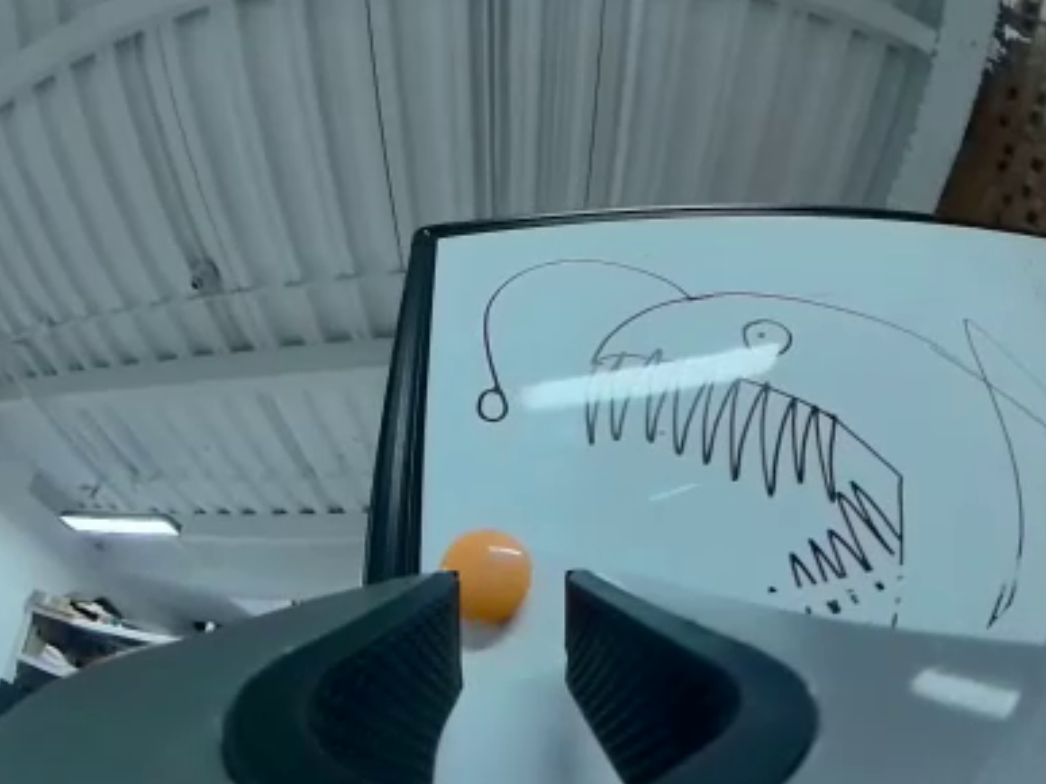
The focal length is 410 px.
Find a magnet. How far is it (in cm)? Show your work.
Pixel: (485, 571)
Opposite edges: (470, 530), (510, 619)
Apparent size = √((510 - 470)² + (619 - 530)²) = 98 px
Physical size ≈ 3.1 cm
Distance from the camera = focal length × physical size / apparent size = 410 × 3.1 / 98 = 13.0 cm
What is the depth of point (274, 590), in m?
2.969
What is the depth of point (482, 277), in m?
0.266
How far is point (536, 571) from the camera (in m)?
0.128
